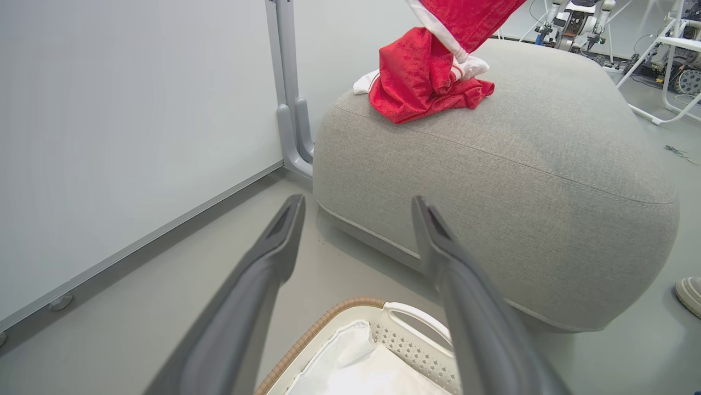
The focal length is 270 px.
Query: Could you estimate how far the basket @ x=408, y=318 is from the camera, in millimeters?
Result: Around 339 millimeters
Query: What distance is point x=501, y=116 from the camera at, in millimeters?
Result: Around 379 millimeters
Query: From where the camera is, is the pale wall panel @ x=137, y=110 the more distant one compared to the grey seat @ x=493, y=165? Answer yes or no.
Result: Yes
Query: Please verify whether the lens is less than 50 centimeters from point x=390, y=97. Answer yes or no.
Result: Yes
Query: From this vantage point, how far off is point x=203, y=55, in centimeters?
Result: Around 46.4 centimeters
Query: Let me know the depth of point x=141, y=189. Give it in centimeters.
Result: Around 46.3 centimeters
